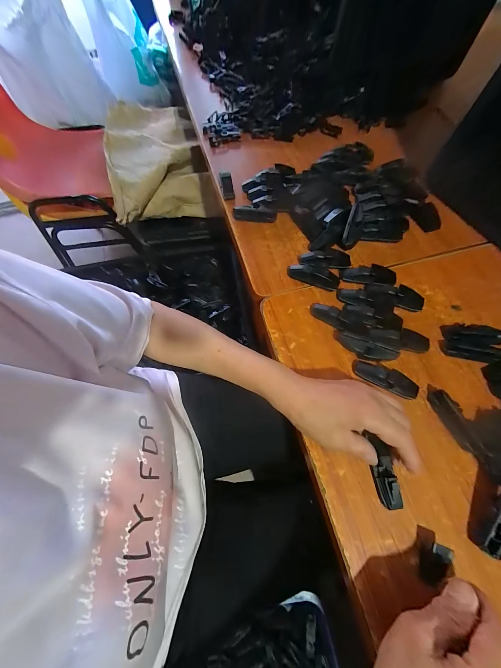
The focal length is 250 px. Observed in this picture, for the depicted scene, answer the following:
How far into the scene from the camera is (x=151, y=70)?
1.04 m

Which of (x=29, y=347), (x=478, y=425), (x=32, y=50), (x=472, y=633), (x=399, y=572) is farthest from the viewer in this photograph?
(x=32, y=50)

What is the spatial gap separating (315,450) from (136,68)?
4.980 feet

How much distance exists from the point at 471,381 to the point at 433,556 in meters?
0.20

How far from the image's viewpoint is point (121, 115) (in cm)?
81.5

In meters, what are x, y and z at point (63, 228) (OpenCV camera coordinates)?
(-0.637, -0.355, 0.811)

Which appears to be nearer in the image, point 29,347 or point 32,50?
point 29,347

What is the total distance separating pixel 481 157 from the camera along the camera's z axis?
16.25 inches

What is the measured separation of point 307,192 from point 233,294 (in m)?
0.34

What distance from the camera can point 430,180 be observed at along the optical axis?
1.493 feet

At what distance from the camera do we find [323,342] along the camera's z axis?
1.136 feet

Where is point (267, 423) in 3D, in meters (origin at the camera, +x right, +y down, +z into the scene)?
(0.027, 0.163, 0.450)

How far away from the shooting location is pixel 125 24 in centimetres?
91.8

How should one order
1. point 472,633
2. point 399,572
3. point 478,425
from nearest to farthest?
point 472,633, point 399,572, point 478,425

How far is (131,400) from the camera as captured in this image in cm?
23.1

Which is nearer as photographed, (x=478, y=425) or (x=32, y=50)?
(x=478, y=425)

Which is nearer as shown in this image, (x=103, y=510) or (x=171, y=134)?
(x=103, y=510)

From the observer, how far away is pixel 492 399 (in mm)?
325

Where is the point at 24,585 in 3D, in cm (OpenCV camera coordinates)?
(-12.2, 13.5, 12.1)

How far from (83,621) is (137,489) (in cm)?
7.9

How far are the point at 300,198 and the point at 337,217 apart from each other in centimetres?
7.7

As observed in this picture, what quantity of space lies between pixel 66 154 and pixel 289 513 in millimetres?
1196

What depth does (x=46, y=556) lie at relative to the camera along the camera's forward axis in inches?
5.37
